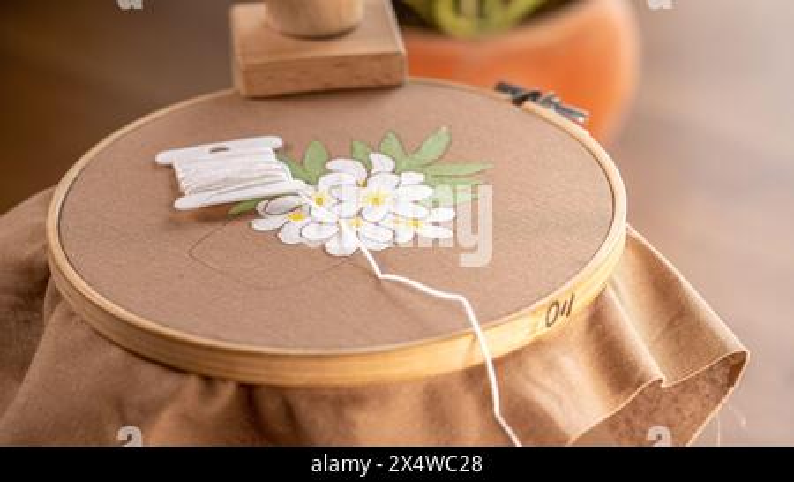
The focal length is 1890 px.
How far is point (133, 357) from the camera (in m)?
0.643
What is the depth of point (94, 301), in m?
0.647
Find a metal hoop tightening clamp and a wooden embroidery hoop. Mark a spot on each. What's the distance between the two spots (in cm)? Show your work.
Metal hoop tightening clamp: at (542, 101), depth ≈ 77.8 cm
Wooden embroidery hoop: at (343, 361), depth ≈ 62.2 cm
Gap in the image plane ≈ 12.4 cm
Depth gap = 77.8 − 62.2 = 15.6 cm
Total distance = √(gap in the image plane² + depth gap²) = √(12.4² + 15.6²) = 19.9 cm
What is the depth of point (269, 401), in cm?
63.2
